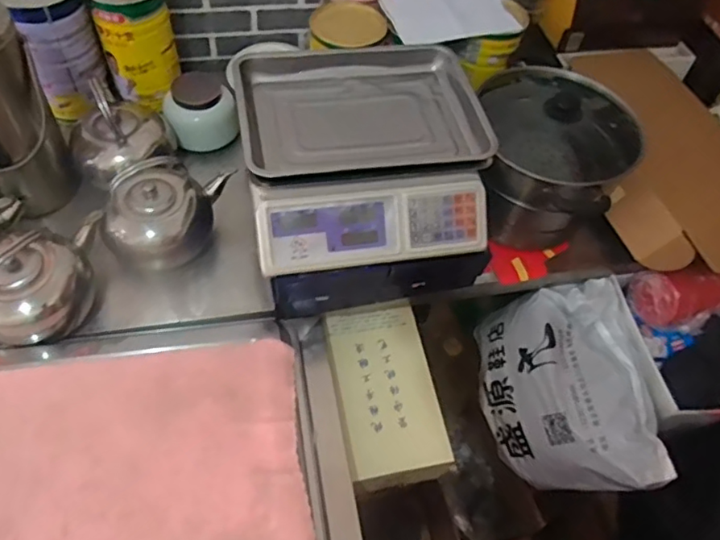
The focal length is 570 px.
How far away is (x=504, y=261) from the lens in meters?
1.004

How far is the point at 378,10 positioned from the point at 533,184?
418 millimetres

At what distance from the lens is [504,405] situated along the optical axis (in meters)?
1.033

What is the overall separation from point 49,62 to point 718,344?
126.3cm

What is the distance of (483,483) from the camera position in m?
1.299

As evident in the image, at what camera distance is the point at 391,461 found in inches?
34.53

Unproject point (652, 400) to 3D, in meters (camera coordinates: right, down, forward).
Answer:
(0.498, 0.221, 0.971)

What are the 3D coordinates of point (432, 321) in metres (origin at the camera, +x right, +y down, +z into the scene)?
(0.165, 0.116, 1.294)

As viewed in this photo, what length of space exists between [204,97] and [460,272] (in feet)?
1.829

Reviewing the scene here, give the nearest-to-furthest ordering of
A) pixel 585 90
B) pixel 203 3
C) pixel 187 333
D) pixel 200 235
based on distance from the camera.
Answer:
1. pixel 187 333
2. pixel 200 235
3. pixel 585 90
4. pixel 203 3

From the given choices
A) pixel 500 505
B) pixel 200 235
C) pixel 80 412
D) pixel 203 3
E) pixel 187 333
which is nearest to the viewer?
pixel 80 412

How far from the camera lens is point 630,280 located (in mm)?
1053

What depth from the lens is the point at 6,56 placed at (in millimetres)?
798

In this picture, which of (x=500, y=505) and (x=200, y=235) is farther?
(x=500, y=505)

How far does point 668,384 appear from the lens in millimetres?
973

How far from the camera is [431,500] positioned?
1.342 m

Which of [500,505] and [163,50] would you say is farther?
[500,505]

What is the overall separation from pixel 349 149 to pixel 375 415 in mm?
417

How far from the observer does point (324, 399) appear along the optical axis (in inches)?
33.53

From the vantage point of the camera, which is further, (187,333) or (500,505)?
(500,505)

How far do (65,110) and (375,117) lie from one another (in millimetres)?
597

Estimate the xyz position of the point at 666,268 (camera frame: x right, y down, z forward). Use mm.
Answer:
(527, -2, 981)

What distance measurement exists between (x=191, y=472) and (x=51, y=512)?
0.535ft
